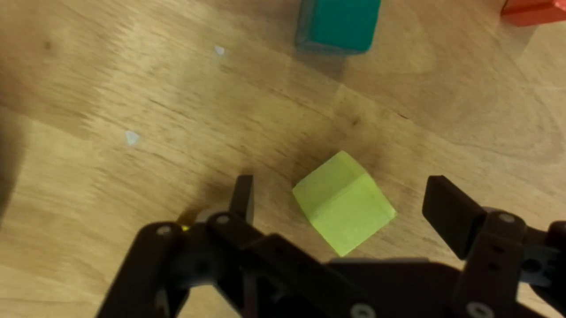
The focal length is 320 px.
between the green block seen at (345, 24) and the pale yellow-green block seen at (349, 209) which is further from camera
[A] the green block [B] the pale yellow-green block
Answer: [B]
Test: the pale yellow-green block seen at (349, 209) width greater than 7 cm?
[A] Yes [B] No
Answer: [B]
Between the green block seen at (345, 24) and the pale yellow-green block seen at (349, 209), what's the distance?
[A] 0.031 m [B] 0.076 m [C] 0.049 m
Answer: [B]
